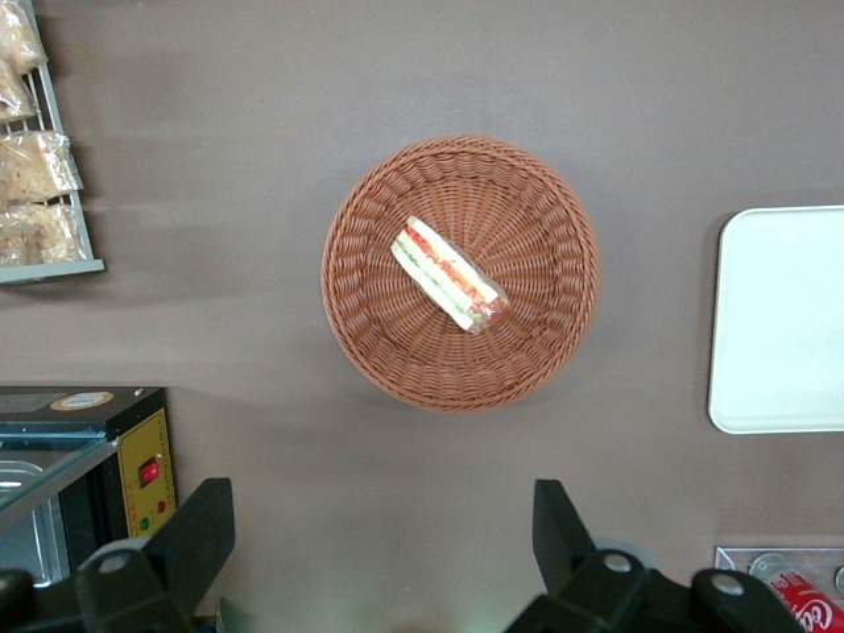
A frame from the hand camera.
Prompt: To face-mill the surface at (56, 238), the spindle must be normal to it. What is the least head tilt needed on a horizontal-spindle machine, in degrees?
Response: approximately 79 degrees

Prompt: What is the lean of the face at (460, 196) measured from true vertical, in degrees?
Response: approximately 88 degrees

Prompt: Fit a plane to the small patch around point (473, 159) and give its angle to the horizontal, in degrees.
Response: approximately 62 degrees

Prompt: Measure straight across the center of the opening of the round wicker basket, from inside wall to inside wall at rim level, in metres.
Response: approximately 0.27 m

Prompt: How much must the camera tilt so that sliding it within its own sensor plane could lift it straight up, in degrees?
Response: approximately 79 degrees

